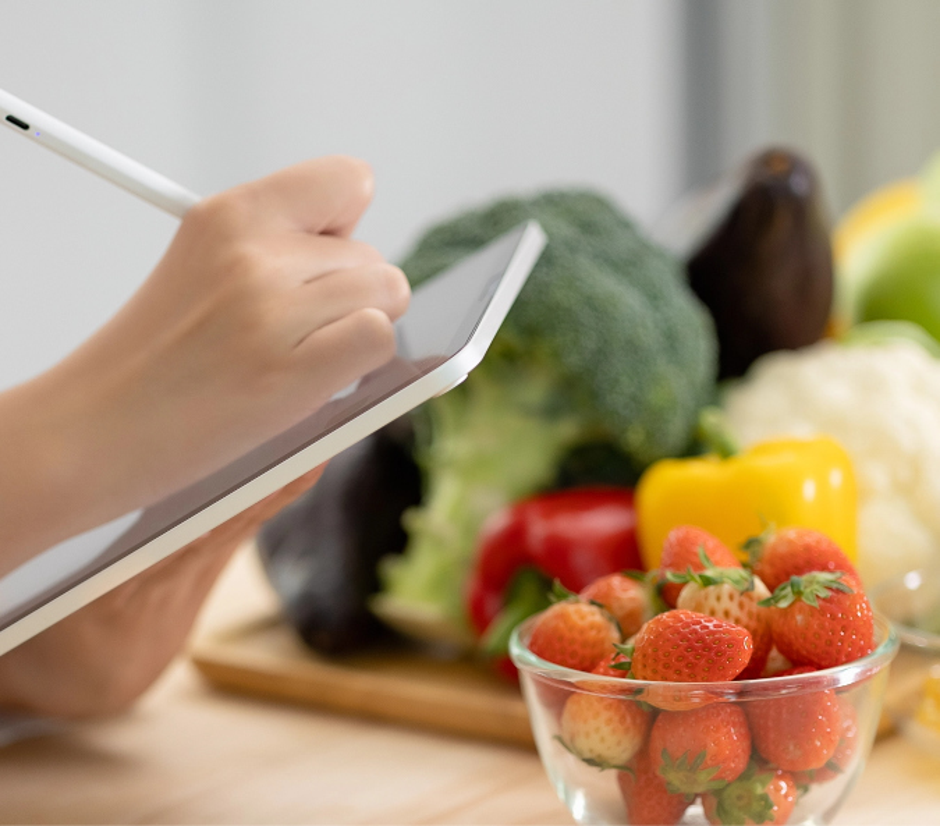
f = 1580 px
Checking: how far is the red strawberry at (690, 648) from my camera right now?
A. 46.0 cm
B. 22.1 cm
A.

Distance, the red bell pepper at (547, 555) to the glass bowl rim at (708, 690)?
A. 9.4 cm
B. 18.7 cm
B.

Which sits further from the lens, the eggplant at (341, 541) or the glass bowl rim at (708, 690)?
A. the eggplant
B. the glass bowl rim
A.

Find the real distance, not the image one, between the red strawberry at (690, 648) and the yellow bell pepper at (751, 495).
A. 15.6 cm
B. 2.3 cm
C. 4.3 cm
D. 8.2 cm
A.

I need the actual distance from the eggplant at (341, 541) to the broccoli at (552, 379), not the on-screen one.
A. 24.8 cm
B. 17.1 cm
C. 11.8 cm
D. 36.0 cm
C.

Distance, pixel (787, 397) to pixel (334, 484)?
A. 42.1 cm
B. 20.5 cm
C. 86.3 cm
B.

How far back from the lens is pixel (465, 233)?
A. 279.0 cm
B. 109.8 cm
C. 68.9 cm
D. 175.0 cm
C.

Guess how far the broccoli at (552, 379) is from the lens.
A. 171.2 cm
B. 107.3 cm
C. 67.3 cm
C.

